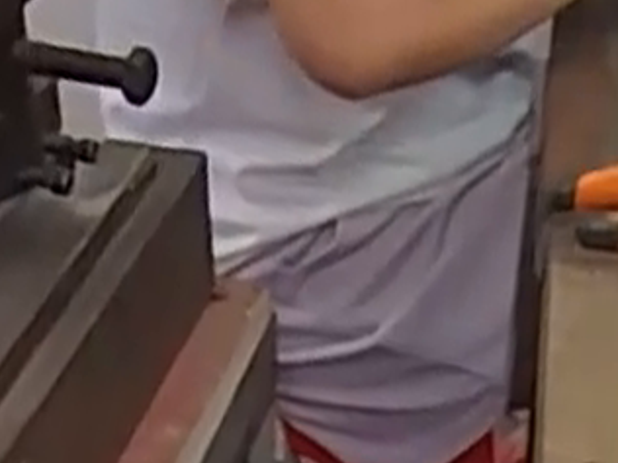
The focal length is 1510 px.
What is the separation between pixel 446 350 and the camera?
0.957 metres

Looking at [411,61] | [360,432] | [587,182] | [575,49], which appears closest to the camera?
[587,182]

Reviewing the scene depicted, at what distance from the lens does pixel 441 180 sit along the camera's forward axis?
96.3 cm

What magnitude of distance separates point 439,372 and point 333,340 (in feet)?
0.232

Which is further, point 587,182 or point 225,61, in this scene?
point 225,61

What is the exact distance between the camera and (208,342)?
692mm

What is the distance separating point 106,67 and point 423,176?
1.465 feet

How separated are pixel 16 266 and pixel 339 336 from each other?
0.395 meters

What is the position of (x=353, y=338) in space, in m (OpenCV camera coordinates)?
(0.028, 0.068, 0.961)

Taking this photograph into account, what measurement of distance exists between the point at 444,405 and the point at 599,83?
247mm

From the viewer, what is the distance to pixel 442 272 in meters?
0.961

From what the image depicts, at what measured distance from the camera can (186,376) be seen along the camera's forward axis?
674 millimetres

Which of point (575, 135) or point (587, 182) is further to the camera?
point (575, 135)

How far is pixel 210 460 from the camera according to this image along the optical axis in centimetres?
65.2

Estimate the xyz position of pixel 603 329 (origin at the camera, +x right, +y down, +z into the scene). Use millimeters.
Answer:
(127, 42, 643)

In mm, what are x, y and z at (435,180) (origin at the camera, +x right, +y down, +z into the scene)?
(80, -32, 963)

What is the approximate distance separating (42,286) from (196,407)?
0.358 feet

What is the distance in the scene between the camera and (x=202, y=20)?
93.2 centimetres

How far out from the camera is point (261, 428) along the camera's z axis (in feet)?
2.462

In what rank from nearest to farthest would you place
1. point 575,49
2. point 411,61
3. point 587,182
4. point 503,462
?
1. point 587,182
2. point 411,61
3. point 575,49
4. point 503,462

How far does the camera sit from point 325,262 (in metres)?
0.952

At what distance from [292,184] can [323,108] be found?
0.167ft

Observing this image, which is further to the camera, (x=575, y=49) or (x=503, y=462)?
(x=503, y=462)
